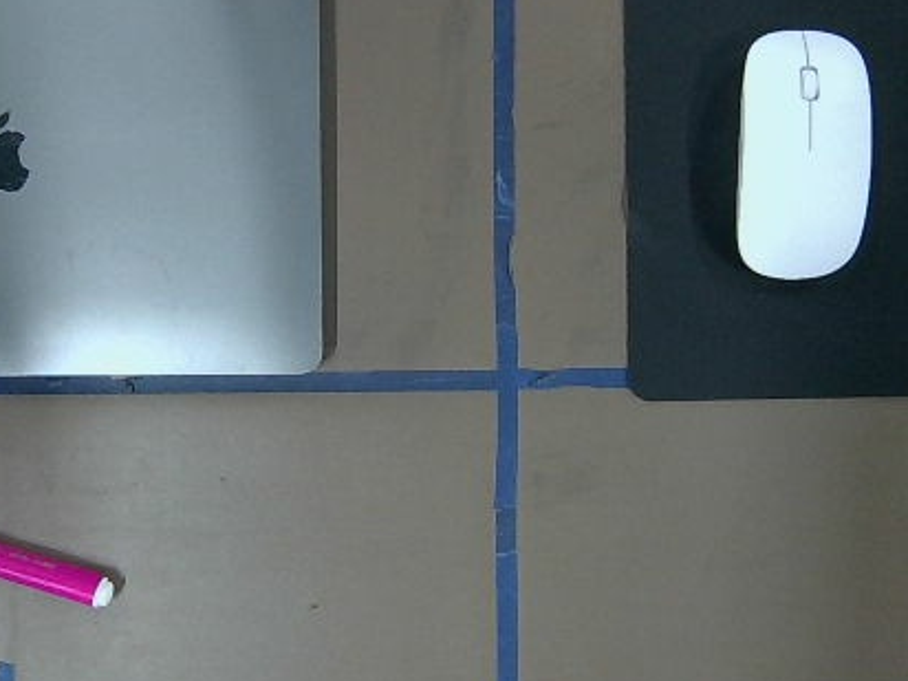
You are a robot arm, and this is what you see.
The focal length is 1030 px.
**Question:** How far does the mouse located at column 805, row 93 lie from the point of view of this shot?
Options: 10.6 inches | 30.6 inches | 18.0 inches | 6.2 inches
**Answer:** 18.0 inches

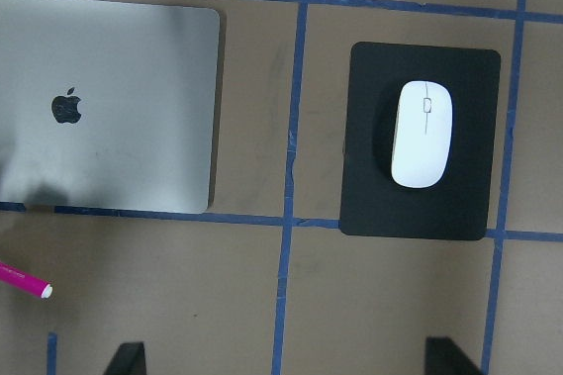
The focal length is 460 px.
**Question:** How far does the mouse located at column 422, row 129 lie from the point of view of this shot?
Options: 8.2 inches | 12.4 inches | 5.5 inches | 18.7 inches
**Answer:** 18.7 inches

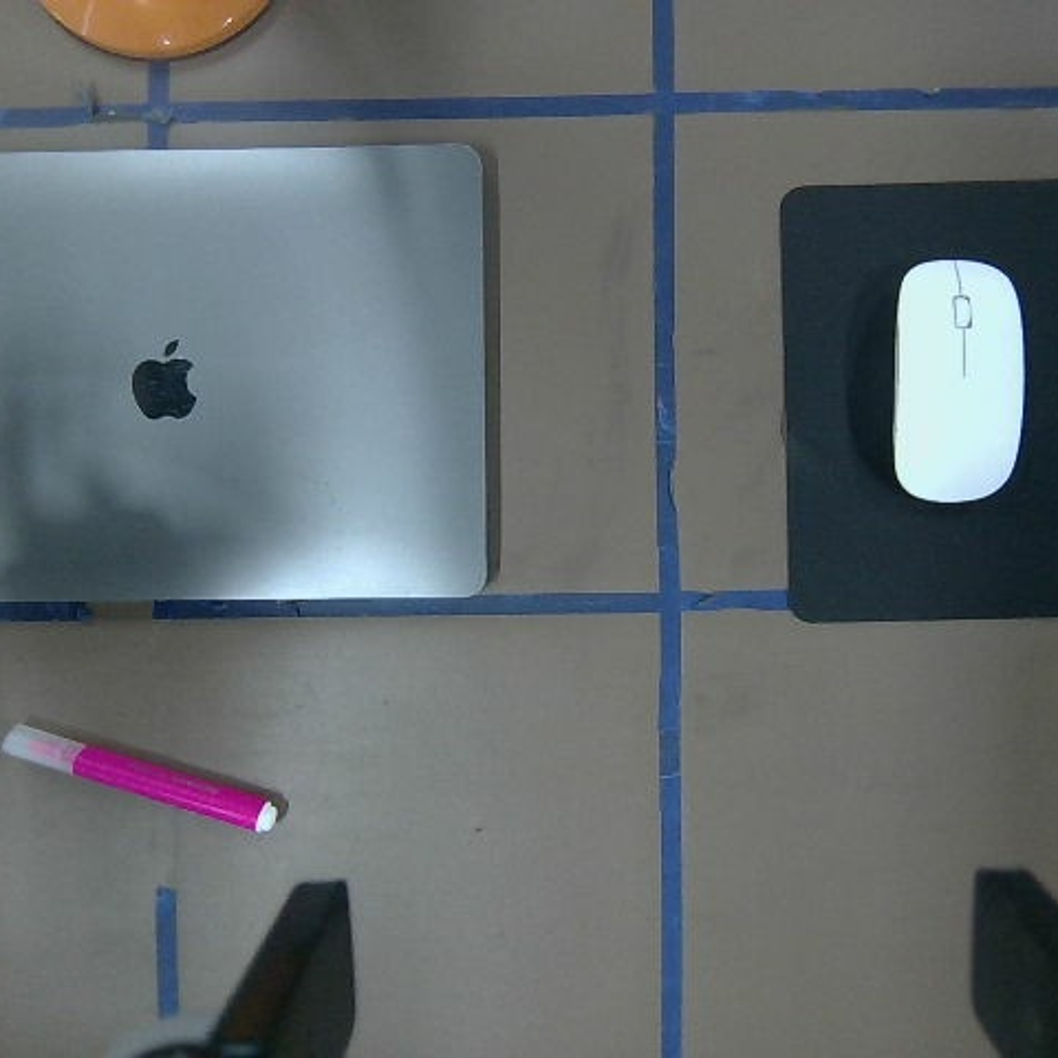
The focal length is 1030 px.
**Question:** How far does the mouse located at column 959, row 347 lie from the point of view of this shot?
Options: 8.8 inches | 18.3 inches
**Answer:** 18.3 inches

